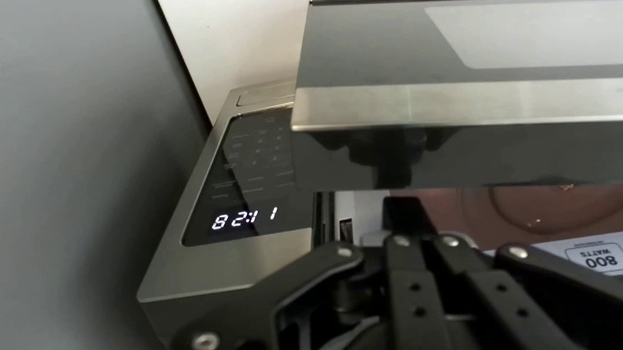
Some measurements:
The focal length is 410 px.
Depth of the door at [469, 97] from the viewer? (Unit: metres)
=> The door at [469, 97] sits about 0.172 metres away.
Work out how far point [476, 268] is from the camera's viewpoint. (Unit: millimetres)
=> About 110 millimetres from the camera.
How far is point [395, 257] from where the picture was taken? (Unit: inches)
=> Its depth is about 4.6 inches.
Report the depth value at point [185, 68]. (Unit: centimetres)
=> 47.9 centimetres from the camera.
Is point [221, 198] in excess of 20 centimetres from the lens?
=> Yes
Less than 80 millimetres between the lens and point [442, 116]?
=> No
